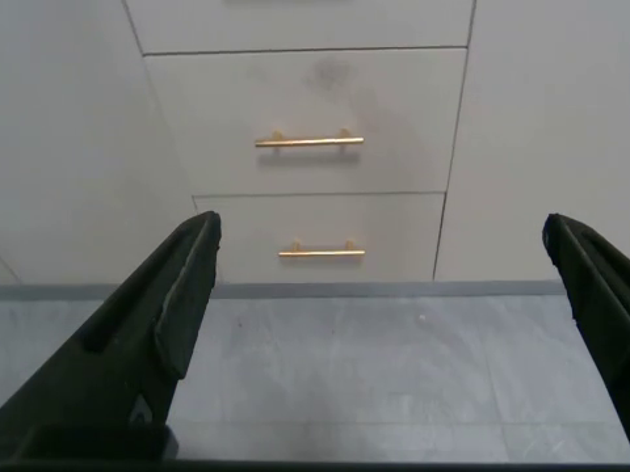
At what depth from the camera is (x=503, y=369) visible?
0.829m

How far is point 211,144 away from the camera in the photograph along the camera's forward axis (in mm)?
693

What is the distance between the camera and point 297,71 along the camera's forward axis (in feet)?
1.952

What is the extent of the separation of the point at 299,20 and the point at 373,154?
9.05 inches

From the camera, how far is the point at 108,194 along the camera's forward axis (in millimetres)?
797

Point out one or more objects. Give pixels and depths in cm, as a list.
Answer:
- drawers (310, 112): 64.0 cm

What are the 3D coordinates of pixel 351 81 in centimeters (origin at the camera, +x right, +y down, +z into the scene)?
(5.1, -21.7, 60.2)

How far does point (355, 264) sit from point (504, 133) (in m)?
0.394

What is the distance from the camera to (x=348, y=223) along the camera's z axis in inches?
31.73

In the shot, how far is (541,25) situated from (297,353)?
708 mm

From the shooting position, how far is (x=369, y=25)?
0.544 m

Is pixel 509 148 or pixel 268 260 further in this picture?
pixel 268 260

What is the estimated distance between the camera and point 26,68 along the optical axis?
626 mm

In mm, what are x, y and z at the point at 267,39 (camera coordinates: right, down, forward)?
(-62, -256, 566)

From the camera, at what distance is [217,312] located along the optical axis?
0.969 metres

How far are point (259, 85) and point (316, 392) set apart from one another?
572 mm

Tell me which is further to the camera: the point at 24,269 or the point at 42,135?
the point at 24,269
